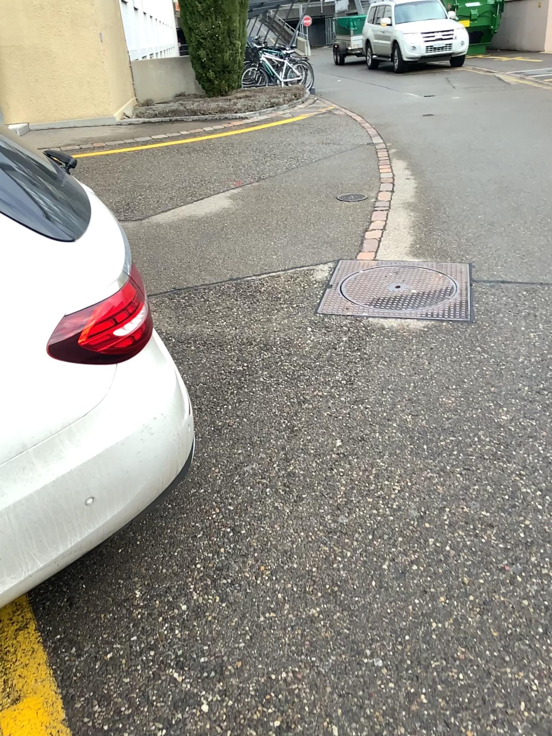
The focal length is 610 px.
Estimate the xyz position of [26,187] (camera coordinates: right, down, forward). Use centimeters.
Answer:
(-60, -42, 148)

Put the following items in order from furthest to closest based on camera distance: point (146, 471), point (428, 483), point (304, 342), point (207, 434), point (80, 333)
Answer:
1. point (304, 342)
2. point (207, 434)
3. point (428, 483)
4. point (146, 471)
5. point (80, 333)

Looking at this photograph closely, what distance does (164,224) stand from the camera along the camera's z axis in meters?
4.69

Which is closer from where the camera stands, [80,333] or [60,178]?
[80,333]

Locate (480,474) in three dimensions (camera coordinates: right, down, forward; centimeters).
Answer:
(73, 40, 216)

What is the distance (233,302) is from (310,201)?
71.4 inches

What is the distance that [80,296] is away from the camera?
53.9 inches

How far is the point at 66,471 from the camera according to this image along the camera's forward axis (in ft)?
4.60

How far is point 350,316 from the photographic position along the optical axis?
3.32 m

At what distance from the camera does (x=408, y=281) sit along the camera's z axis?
12.0 ft

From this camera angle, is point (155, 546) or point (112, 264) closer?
point (112, 264)

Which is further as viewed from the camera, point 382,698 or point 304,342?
point 304,342

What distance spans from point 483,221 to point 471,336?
1833 millimetres

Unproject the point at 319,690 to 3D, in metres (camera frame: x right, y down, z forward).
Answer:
(0.11, 0.82, 1.52)

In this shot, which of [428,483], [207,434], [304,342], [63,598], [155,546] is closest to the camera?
[63,598]

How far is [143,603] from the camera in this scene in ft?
5.80

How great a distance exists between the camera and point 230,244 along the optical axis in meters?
4.31

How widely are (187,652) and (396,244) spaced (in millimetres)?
3231

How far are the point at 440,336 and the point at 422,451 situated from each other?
0.95 metres

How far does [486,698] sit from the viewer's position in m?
1.48

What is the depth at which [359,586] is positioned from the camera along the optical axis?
5.83 feet

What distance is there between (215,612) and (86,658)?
0.36 m

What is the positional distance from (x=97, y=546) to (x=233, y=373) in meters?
1.09
